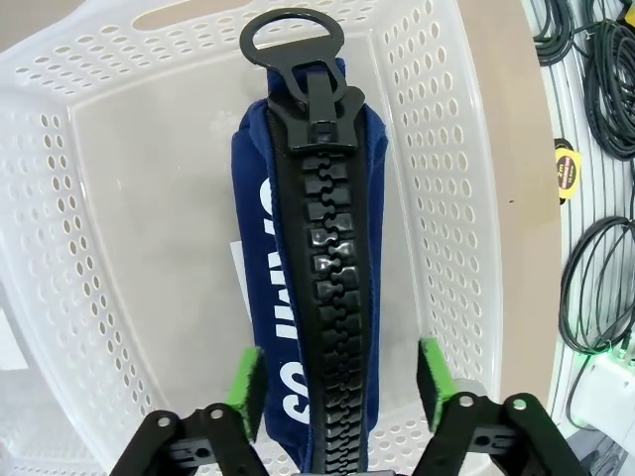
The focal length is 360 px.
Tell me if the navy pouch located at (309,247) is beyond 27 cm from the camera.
No.

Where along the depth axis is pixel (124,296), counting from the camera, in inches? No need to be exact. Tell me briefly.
Pixel (124,296) lies at roughly 8 in from the camera.

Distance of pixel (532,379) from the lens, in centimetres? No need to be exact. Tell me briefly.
The distance from the camera to pixel (532,379) is 26 cm.

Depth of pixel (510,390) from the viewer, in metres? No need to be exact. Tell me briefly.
Relative to the camera, pixel (510,390) sits at a depth of 0.26 m.

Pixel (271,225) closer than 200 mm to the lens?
Yes.

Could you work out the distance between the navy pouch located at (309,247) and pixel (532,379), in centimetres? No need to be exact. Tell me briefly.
Measured in 3D, the distance from the navy pouch located at (309,247) to pixel (532,379) is 28 cm.

